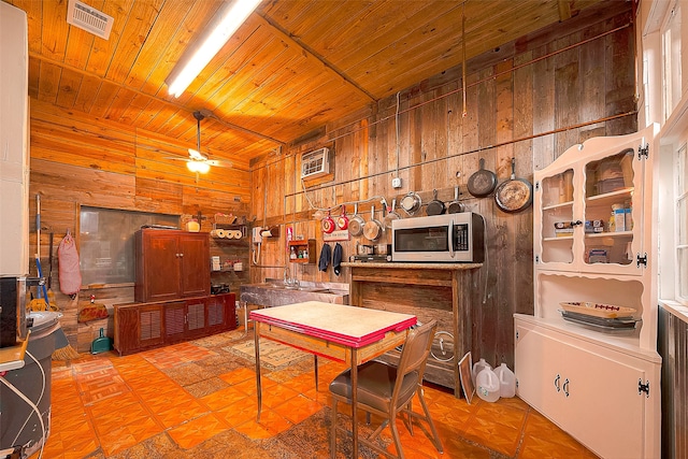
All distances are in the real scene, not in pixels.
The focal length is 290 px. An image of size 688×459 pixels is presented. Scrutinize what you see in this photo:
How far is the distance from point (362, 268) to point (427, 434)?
5.68ft

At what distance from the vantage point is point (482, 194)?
2.99 meters

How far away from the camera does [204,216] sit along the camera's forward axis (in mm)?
5449

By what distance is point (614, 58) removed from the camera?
2424mm

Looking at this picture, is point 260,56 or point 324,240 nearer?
point 260,56

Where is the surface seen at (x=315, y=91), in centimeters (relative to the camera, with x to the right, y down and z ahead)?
(-37, -178, 373)

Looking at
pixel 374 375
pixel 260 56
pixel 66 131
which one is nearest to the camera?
pixel 374 375

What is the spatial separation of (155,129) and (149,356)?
3503mm

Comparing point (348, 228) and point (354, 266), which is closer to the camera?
point (354, 266)

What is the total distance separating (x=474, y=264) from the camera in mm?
2713

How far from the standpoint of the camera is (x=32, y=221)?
12.2 ft

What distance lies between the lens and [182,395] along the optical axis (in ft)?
9.10

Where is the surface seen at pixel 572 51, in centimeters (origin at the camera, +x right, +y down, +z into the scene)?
(207, -162, 262)

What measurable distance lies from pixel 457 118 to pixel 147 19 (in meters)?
3.15

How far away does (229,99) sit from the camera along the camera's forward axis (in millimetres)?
3848

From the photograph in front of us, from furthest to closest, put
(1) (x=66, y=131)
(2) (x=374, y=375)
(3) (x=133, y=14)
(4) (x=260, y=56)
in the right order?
(1) (x=66, y=131), (4) (x=260, y=56), (3) (x=133, y=14), (2) (x=374, y=375)

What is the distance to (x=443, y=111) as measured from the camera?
3391mm

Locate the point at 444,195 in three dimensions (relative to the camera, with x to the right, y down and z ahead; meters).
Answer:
(1.15, -0.39, 3.31)

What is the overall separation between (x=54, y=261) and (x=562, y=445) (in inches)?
229

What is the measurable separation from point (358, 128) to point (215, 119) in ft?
7.17

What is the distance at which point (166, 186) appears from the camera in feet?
16.4

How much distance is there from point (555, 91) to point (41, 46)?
195 inches

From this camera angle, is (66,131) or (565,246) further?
(66,131)
